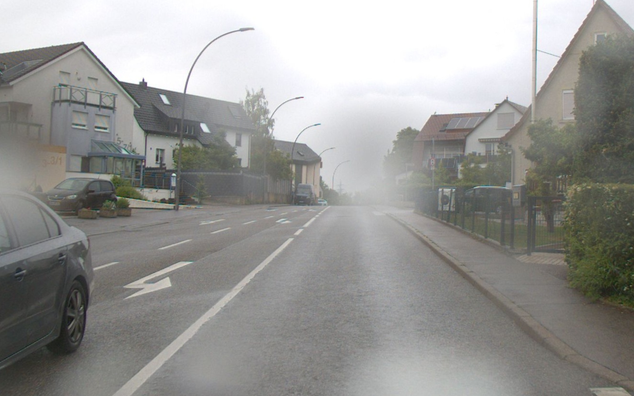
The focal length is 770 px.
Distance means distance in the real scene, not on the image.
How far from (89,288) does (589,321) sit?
4.86 m

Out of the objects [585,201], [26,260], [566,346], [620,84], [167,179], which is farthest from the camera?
[167,179]

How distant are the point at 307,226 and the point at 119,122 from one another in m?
36.3

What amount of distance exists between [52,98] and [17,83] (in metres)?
2.75

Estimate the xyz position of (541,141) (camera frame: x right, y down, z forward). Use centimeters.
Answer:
(593, -142, 2003)

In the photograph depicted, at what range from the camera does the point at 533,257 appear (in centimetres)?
1393

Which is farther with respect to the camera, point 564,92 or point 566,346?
point 564,92

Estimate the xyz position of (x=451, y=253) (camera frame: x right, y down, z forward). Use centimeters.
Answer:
(260, 102, 1486)

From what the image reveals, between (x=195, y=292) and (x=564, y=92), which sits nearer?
(x=195, y=292)

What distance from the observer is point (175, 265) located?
560 inches

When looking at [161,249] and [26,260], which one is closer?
[26,260]

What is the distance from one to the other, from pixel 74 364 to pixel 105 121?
51941mm

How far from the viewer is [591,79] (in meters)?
11.9

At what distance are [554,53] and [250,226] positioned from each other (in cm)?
1831

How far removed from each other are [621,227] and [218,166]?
5828cm

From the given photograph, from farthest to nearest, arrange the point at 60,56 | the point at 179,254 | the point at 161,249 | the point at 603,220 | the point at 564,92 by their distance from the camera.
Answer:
the point at 60,56, the point at 564,92, the point at 161,249, the point at 179,254, the point at 603,220

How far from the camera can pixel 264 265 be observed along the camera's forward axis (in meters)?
14.0

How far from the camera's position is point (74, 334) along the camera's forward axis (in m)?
7.10

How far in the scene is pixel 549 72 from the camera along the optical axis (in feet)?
118

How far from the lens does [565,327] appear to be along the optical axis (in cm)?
730

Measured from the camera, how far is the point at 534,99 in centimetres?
3594

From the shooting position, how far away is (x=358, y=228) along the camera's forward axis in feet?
81.7

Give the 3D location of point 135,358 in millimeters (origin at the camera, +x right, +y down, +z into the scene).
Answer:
(-1537, 1299, 6761)
